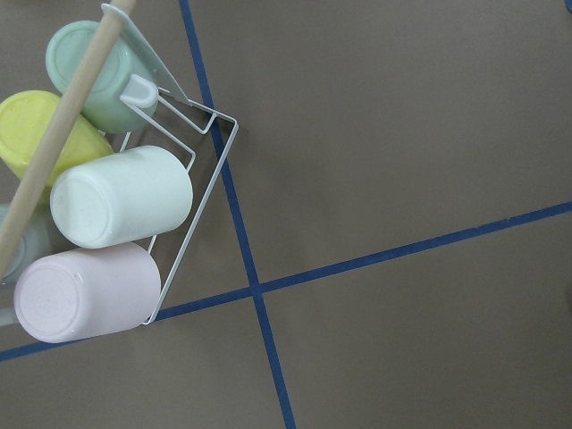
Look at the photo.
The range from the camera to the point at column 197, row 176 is 17.1 in.
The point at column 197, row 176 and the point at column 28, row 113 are 6.9 in apart.
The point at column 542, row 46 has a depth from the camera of 17.2 in.
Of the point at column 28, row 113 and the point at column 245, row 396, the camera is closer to the point at column 28, row 113.
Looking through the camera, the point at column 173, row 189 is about 12.7 in away.
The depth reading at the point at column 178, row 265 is 16.8 in.
